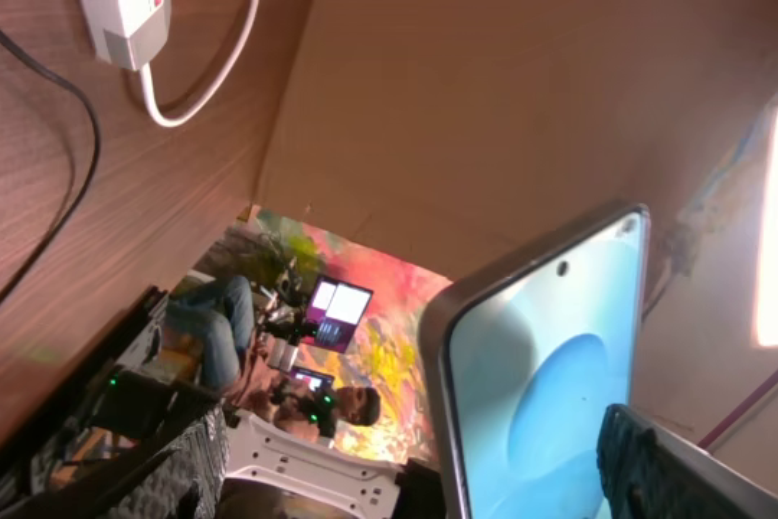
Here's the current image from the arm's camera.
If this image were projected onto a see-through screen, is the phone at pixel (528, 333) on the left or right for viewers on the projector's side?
right
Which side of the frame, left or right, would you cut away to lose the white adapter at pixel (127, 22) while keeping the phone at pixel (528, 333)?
left
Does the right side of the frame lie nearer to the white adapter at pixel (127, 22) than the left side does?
no
